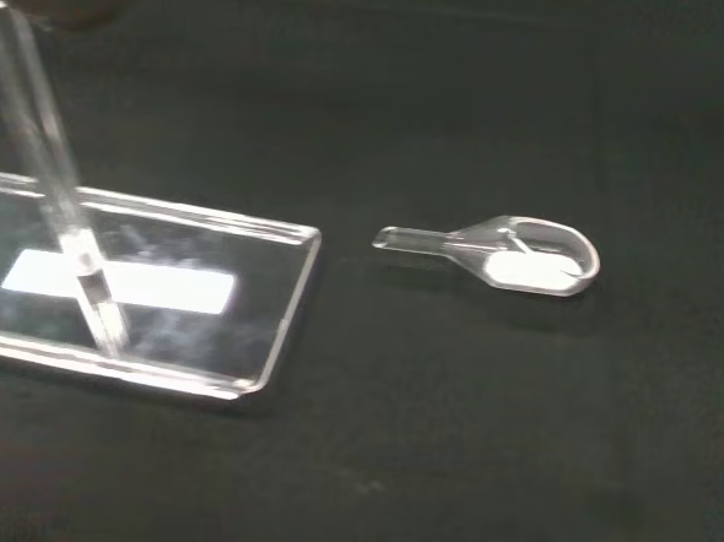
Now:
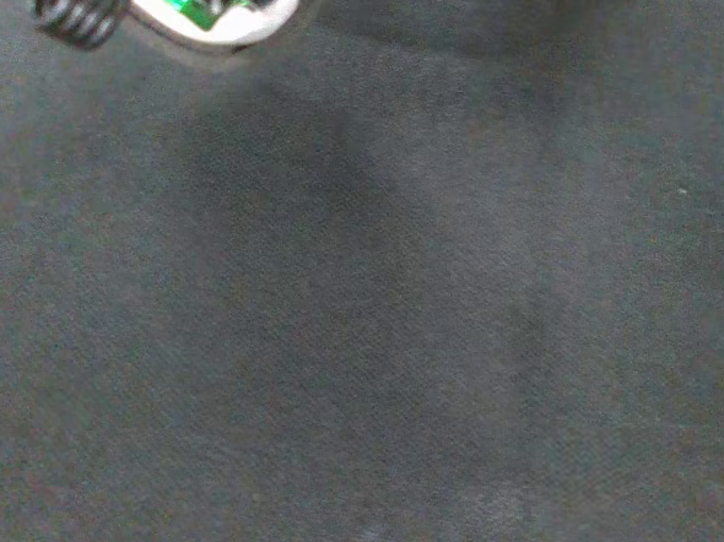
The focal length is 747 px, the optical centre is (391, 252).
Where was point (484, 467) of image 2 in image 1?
[617, 491]
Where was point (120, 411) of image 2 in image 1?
[476, 474]
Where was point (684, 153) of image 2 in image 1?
[677, 366]
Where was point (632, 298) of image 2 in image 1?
[665, 426]
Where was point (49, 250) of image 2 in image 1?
[434, 417]
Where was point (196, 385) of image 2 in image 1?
[501, 464]
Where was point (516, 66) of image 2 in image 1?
[599, 334]
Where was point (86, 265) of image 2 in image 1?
[449, 422]
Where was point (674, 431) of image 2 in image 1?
[689, 476]
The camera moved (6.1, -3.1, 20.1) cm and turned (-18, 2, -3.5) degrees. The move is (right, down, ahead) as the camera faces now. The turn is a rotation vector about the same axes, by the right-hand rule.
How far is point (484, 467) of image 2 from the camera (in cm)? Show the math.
Match in image 1: (617, 491)
Lens distortion: small
Without the rotation = (617, 491) rotated by (18, -2, 3.5) degrees = (571, 259)
Shift in y = 259 - 467 = -208 px
Pixels from centre = 259 - 252 = 7 px
Depth = (focal length * move down - pixels from centre * move ahead) / shift = (747 * (-3.1) - 7 * 20.1) / (-208) = (-2315.7 - 140.7) / (-208) = -2456.4 / (-208) = 11.8 cm
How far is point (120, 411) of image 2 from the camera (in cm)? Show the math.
Match in image 1: (476, 474)
Lens distortion: small
Without the rotation = (476, 474) rotated by (18, -2, 3.5) degrees = (440, 237)
Shift in x = 440 - 120 = 320 px
Pixels from centre = 440 - 391 = 49 px
Depth = (focal length * move right - pixels from centre * move ahead) / shift = (747 * 6.1 - 49 * 20.1) / 320 = (4556.7 - 984.9) / 320 = 3571.8 / 320 = 11.2 cm
